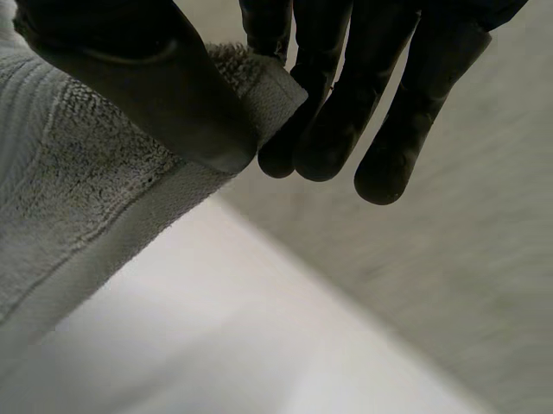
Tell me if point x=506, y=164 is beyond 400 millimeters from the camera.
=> yes
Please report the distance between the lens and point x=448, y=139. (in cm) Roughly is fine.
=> around 53 centimeters
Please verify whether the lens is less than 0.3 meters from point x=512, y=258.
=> no
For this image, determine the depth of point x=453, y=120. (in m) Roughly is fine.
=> around 0.53 meters
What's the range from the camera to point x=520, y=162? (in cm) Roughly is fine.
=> around 50 centimeters
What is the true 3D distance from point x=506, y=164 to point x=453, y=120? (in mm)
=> around 101 millimeters
